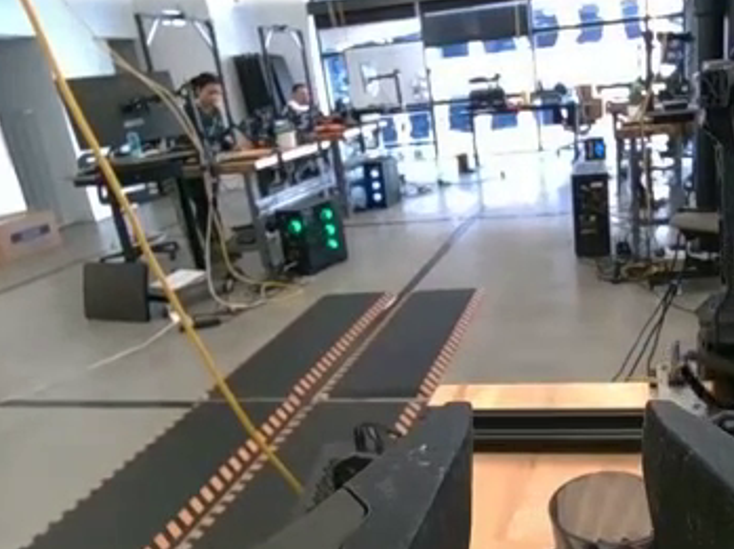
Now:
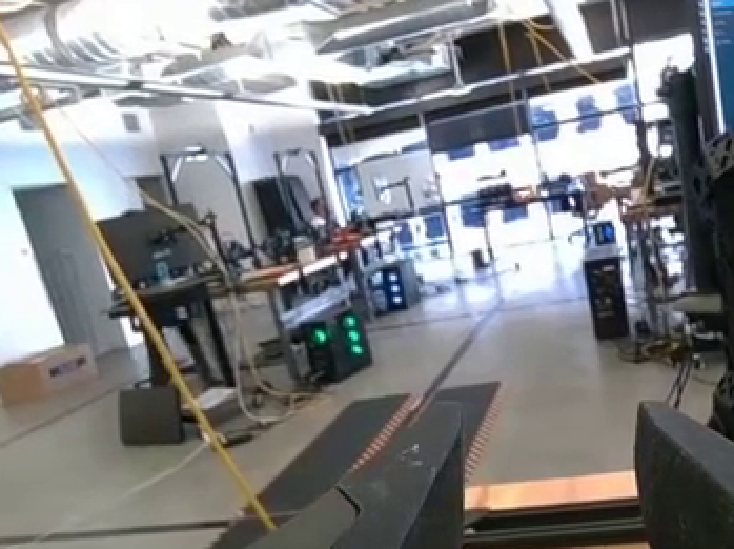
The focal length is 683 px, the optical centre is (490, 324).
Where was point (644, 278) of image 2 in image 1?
[631, 198]
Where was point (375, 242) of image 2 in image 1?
[358, 135]
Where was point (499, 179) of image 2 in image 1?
[492, 83]
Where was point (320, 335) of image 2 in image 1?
[296, 225]
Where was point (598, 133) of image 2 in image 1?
[598, 44]
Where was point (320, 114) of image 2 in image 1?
out of view
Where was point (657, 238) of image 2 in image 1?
[648, 160]
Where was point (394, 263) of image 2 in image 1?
[376, 159]
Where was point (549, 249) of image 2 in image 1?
[536, 160]
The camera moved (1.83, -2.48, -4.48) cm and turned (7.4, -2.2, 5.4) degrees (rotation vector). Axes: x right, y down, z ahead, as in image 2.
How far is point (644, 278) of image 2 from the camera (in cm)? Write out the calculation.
In image 1: (631, 198)
Lens distortion: small
Corrected for the turn = (631, 198) rotated by (-7.4, 2.2, -5.4) degrees = (648, 273)
Disparity in y = 273 - 278 = -5 px, too small to triangulate
Estimated depth ≈ 454.9 cm
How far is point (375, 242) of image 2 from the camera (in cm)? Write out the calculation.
In image 1: (358, 135)
Lens distortion: small
Corrected for the turn = (358, 135) rotated by (-7.4, 2.2, -5.4) degrees = (375, 240)
Disparity in y = 240 - 242 = -2 px, too small to triangulate
Estimated depth ≈ 615.0 cm
